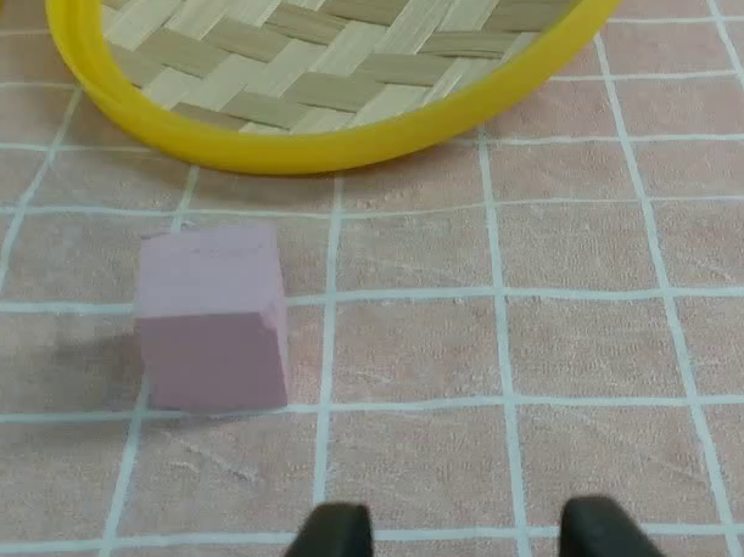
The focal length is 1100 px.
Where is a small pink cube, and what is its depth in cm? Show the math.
Pixel: (207, 291)
Endpoints: (203, 229), (220, 411)
Apparent size = sqrt((220 - 203)**2 + (411 - 229)**2) = 183 px
Actual size ~ 4.7 cm
Depth = focal length * actual size / apparent size = 1100 * 4.7 / 183 = 28.3 cm
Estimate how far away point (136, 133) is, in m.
0.375
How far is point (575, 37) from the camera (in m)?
0.356
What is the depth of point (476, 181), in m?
0.357
